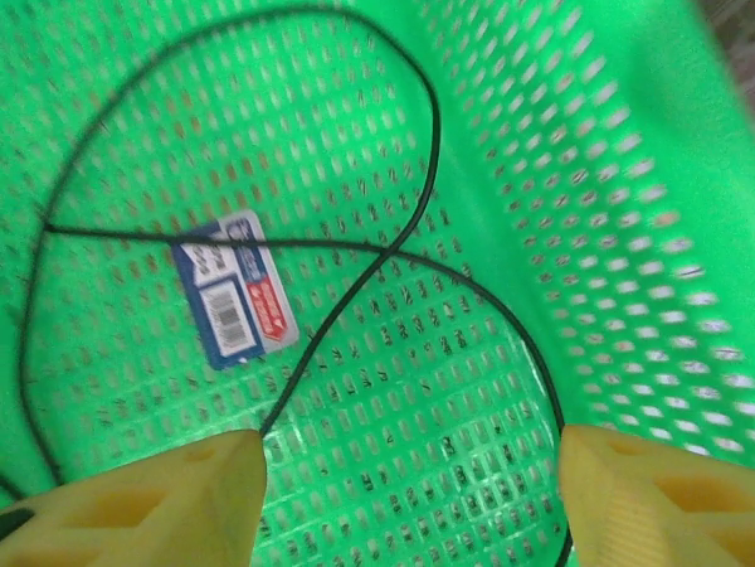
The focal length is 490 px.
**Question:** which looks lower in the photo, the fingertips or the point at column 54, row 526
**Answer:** The point at column 54, row 526

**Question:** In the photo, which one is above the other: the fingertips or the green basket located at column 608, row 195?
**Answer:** The green basket located at column 608, row 195

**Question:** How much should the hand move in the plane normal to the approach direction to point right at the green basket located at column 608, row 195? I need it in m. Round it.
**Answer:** 0.06 m to the right, 0.03 m up

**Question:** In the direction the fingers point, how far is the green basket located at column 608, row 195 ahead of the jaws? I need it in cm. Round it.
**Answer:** Roughly 6 cm

